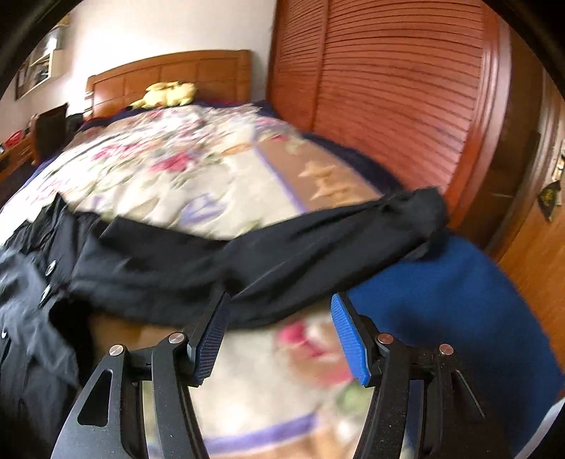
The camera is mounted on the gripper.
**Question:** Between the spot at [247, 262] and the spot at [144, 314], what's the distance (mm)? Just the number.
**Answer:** 100

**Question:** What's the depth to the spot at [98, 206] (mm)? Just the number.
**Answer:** 235

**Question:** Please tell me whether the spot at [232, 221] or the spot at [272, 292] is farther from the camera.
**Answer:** spot at [232, 221]

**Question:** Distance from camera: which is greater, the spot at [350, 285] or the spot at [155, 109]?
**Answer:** spot at [155, 109]

